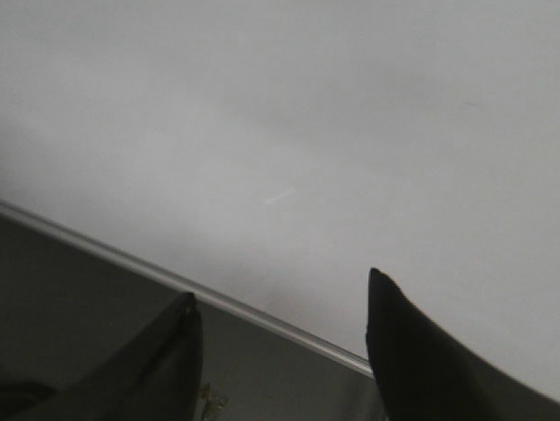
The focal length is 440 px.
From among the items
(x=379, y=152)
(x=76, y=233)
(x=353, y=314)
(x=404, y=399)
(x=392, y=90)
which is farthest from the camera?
(x=76, y=233)

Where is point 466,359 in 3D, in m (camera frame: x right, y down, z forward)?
(0.033, 0.026, 0.079)

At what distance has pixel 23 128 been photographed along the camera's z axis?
0.37 meters

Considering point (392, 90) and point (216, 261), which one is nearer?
point (392, 90)

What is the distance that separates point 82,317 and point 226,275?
31.65 inches

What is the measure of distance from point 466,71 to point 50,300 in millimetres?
1080

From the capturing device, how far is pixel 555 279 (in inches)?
12.58

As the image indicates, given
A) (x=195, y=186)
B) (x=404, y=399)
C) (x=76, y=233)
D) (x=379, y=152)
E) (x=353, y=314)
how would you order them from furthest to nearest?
(x=76, y=233) > (x=353, y=314) > (x=195, y=186) > (x=379, y=152) > (x=404, y=399)

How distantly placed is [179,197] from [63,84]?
0.12m

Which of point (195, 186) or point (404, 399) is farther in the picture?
point (195, 186)

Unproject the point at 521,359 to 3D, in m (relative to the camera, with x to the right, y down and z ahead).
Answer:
(0.195, 0.120, 0.363)

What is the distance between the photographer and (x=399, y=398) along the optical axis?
0.09 m

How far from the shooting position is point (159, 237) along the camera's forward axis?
0.40 m

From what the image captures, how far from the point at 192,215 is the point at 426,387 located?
319mm

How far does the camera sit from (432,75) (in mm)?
274

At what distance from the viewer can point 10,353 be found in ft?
3.31

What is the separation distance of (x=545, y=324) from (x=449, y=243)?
0.324 feet

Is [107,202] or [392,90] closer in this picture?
[392,90]

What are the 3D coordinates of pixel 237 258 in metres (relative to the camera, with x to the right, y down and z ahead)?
(-0.037, 0.042, 0.390)

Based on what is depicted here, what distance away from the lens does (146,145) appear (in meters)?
0.35

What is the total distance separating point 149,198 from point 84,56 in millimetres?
122

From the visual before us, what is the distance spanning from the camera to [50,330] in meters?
1.04

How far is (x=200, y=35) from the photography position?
11.79 inches
